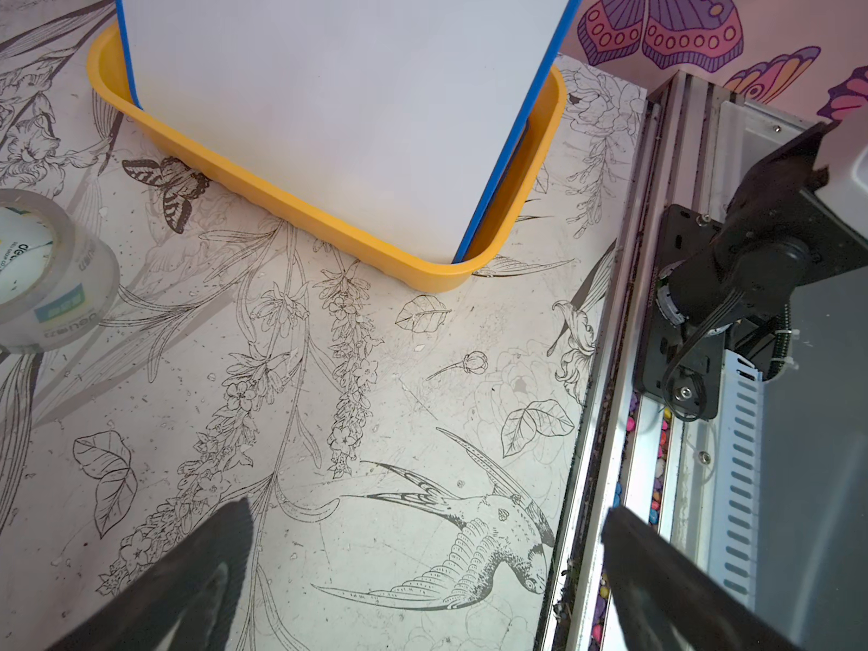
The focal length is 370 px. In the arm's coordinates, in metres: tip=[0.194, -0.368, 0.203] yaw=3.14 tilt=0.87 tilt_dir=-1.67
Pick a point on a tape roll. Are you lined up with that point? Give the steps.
Tape roll: pixel (20, 274)
Spot straight below the gripper: (398, 496)
Error right in the image ≈ -0.304 m
Error up in the image ≈ 0.153 m
Image right, in the arm's axes = (cos(yaw), sin(yaw)) = (cos(3.14), sin(3.14)) = (-1.000, 0.002)
Image up, in the arm's axes = (-sin(yaw), cos(yaw)) = (-0.002, -1.000)
Move = error right · image right + error up · image up = -0.304 · (-1.000, 0.002) + 0.153 · (-0.002, -1.000) = (0.304, -0.154) m
Goal = tip + move = (0.194, -0.368) + (0.304, -0.154) = (0.498, -0.522) m
Length of the move = √(0.304² + (-0.154)²) = 0.341 m
Lined up (within 0.02 m)? 0.341 ≥ 0.02, so no
